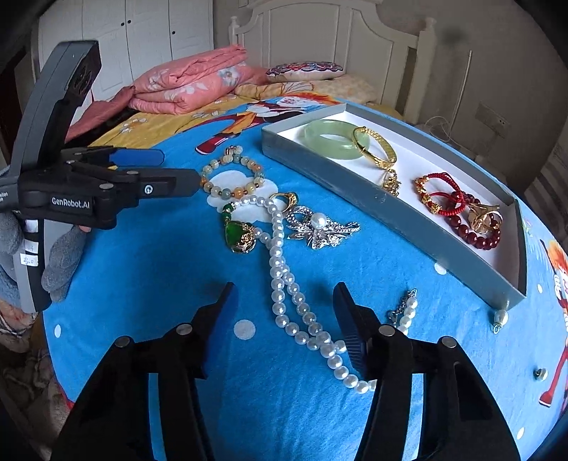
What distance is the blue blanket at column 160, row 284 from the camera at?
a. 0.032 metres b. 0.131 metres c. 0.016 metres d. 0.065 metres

b. 0.131 metres

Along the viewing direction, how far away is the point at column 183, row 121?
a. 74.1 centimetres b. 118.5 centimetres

a. 74.1 centimetres

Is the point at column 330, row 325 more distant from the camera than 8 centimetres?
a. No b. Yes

b. Yes

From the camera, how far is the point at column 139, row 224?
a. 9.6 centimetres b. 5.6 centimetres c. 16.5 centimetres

c. 16.5 centimetres

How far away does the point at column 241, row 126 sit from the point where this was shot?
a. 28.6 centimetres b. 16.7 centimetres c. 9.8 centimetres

a. 28.6 centimetres

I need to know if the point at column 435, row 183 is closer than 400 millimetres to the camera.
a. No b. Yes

b. Yes

